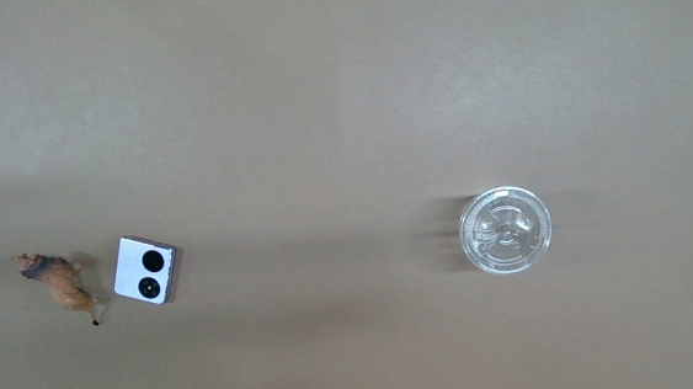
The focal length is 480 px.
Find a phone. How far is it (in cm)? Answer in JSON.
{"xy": [145, 262], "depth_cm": 66.4}
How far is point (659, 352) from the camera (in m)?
0.683
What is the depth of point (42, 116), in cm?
64.2
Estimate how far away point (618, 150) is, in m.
0.627
